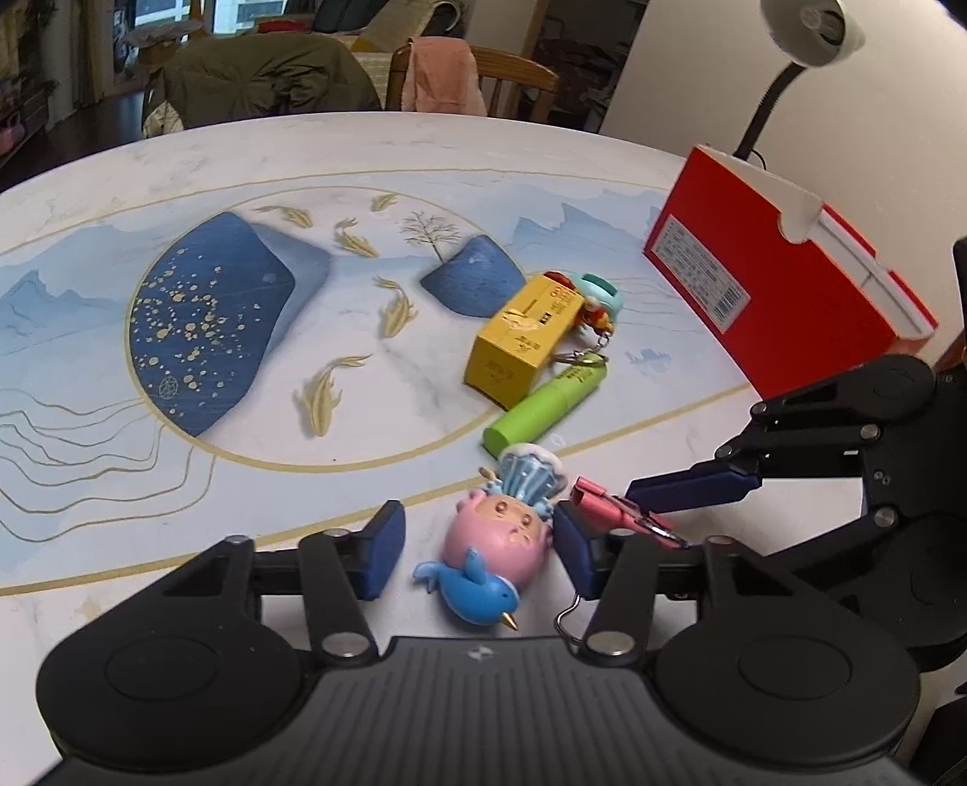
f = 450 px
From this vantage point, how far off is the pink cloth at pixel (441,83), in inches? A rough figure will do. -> About 35 inches.
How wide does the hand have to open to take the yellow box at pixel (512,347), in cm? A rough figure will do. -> About 3 centimetres.
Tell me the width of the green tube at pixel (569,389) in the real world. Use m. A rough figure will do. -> I'd say 0.02 metres.
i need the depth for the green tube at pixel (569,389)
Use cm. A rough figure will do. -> Looks like 22 centimetres.
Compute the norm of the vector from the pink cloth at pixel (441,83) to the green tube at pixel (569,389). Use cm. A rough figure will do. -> 104 centimetres or so.
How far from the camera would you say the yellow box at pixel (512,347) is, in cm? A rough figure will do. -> 20 centimetres from the camera.
